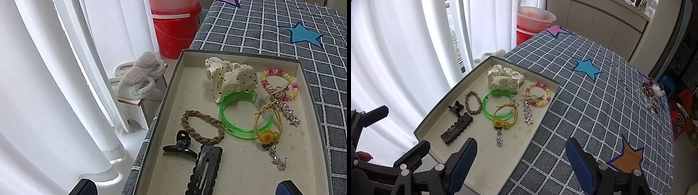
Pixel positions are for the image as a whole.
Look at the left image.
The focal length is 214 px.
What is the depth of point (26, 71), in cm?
38.6
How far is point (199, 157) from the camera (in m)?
0.253
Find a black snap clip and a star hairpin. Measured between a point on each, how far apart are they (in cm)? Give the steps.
Black snap clip: pixel (204, 177), depth ≈ 23.6 cm
Star hairpin: pixel (290, 118), depth ≈ 28.1 cm
Gap in the image plane ≈ 14.6 cm
Depth gap = 28.1 − 23.6 = 4.5 cm
Total distance = √(gap in the image plane² + depth gap²) = √(14.6² + 4.5²) = 15.3 cm
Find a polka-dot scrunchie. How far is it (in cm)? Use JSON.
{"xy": [230, 79], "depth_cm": 27.8}
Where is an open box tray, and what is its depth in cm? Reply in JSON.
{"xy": [316, 132], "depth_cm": 24.1}
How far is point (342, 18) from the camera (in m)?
0.515
